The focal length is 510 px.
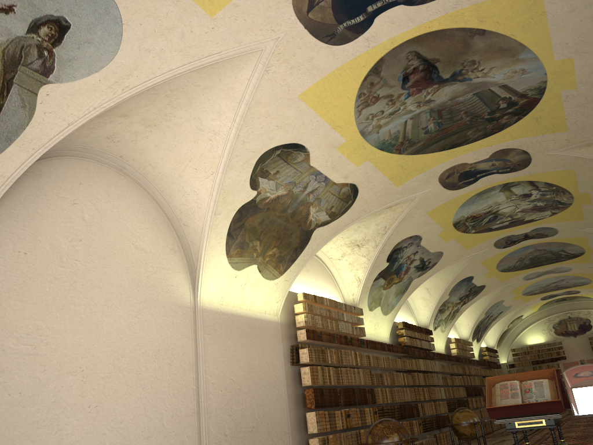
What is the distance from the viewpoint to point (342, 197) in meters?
13.1

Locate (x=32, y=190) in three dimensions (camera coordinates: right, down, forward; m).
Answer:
(-4.20, -0.67, 8.18)

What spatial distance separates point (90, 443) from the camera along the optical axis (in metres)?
7.85

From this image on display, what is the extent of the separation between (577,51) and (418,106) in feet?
9.94

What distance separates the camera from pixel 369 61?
9227 mm

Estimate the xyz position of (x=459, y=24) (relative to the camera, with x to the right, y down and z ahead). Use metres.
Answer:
(2.72, -3.47, 8.56)

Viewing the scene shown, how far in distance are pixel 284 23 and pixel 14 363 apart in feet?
20.9

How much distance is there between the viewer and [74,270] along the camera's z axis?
846cm

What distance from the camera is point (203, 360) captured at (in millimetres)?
10412

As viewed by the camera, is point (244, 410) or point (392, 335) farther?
point (392, 335)

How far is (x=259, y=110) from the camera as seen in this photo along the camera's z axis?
943cm

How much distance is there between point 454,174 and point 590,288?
2283cm

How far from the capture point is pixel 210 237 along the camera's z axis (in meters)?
10.8

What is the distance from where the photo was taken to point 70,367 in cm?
792

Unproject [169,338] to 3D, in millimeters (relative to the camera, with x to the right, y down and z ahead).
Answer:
(-2451, 2029, 9899)

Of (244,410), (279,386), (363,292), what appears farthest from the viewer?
(363,292)

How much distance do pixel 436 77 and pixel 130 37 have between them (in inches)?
226

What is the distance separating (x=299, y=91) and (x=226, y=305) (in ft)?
16.5

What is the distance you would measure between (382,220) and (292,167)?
5255mm

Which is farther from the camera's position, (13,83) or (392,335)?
(392,335)

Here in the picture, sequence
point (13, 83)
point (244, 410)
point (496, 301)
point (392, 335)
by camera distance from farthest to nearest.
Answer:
point (496, 301) > point (392, 335) > point (244, 410) > point (13, 83)

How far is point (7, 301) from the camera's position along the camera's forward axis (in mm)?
7340

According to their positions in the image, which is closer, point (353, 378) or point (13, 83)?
point (13, 83)
